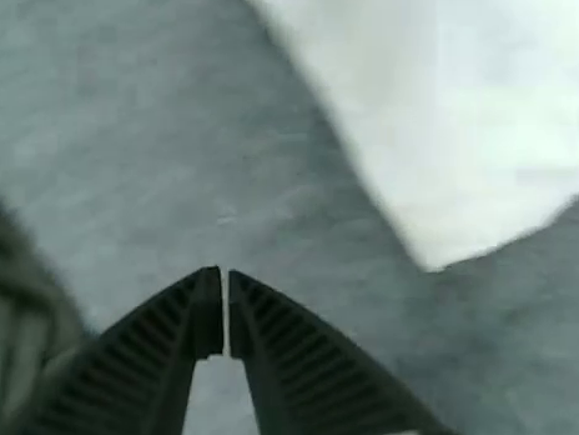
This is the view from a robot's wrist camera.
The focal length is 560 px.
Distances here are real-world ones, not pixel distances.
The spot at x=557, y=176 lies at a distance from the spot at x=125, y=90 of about 7.9 inches.
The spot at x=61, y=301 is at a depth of 10.6 inches.
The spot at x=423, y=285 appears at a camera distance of 10.5 inches.
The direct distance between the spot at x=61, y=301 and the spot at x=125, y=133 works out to 3.4 inches.
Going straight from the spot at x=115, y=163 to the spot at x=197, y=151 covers 1.6 inches.
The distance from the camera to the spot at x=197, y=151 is 10.3 inches.
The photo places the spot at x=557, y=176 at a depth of 10.2 inches.
